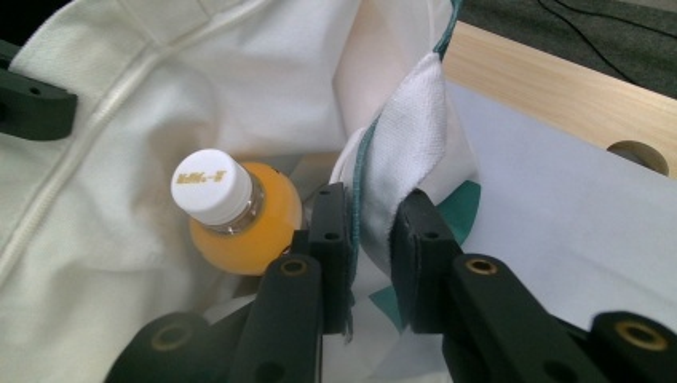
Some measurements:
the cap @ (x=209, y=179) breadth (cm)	3
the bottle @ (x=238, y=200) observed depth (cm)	15
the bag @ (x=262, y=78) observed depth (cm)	17
